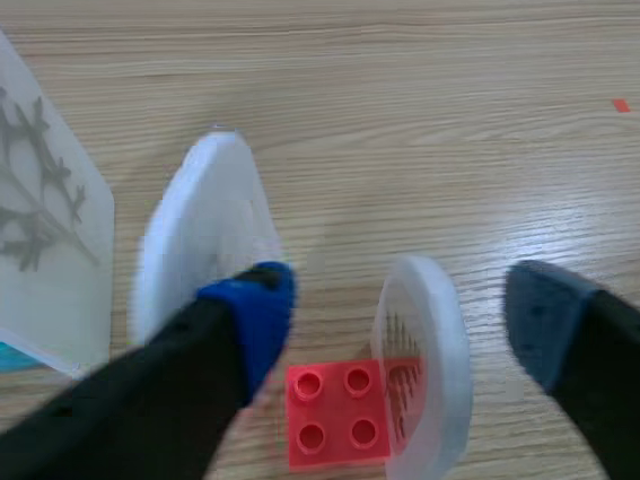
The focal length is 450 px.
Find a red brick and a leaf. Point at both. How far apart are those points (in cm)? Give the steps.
Red brick: at (332, 418), depth ≈ 13.5 cm
Leaf: at (46, 226), depth ≈ 13.2 cm
Gap in the image plane ≈ 10.4 cm
Depth gap = 13.5 − 13.2 = 0.3 cm
Distance = √(gap in the image plane² + depth gap²) = √(10.4² + 0.3²) = 10.4 cm
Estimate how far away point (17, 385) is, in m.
0.15
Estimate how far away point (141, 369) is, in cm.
7.4
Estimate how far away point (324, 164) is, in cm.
21.4
